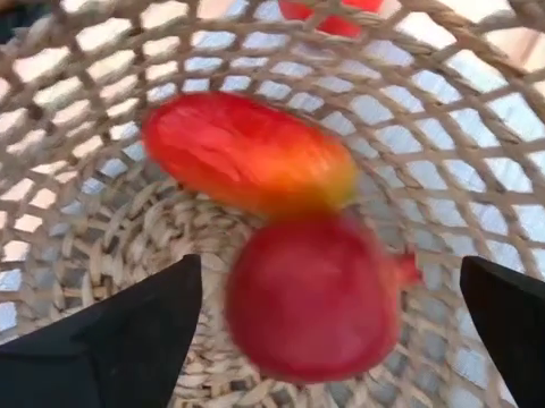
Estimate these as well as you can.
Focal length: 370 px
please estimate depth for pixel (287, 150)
roughly 18.6 cm
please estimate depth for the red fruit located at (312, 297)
roughly 16.1 cm
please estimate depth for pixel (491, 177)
roughly 17.6 cm
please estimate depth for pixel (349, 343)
roughly 15.8 cm
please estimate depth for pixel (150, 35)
roughly 17.1 cm
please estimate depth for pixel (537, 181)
roughly 15.8 cm
